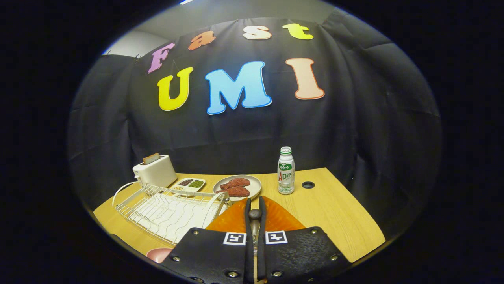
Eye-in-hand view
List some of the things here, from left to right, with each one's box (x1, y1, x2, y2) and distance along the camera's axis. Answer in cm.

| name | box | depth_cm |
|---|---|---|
| white toaster | [132, 155, 177, 187] | 48.9 |
| bread slice | [143, 153, 160, 165] | 46.3 |
| colorful letter | [158, 67, 194, 111] | 64.1 |
| colorful letter | [205, 61, 272, 115] | 58.3 |
| white plate | [213, 175, 262, 202] | 49.9 |
| brown fried meat | [216, 186, 250, 197] | 46.3 |
| brown fried meat | [220, 178, 250, 190] | 53.7 |
| white green bottle | [277, 146, 295, 195] | 40.8 |
| colorful letter | [285, 58, 324, 99] | 56.6 |

